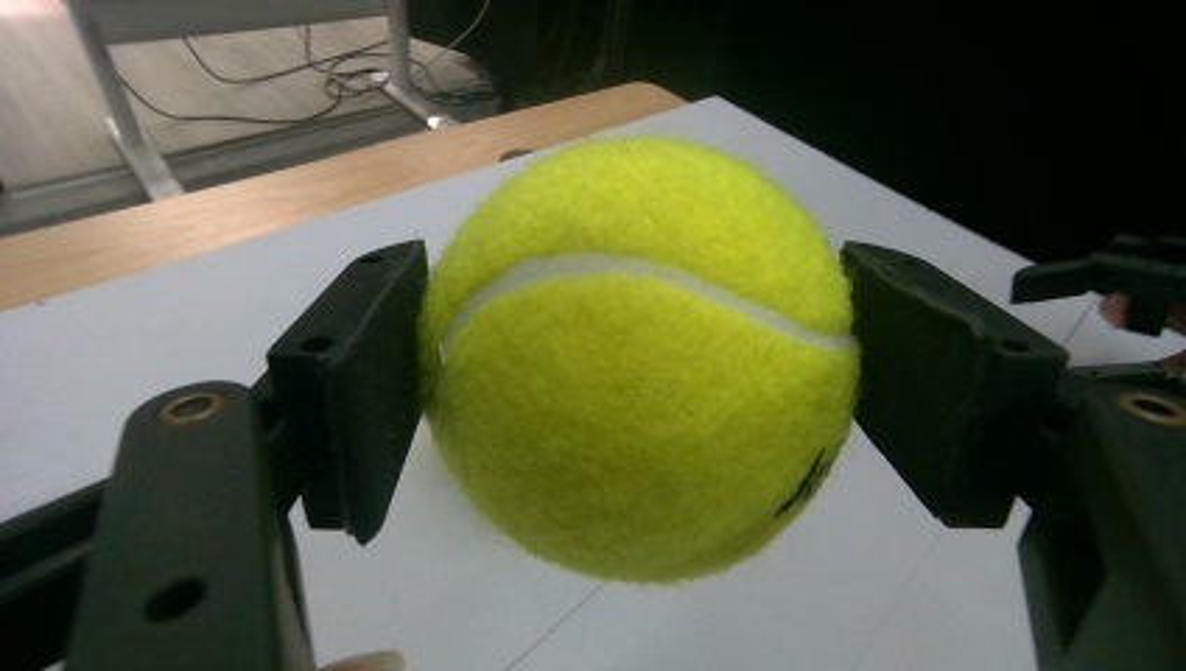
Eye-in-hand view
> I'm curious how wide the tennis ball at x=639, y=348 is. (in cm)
6.6 cm.
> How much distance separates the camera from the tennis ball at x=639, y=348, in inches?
3.1 in.
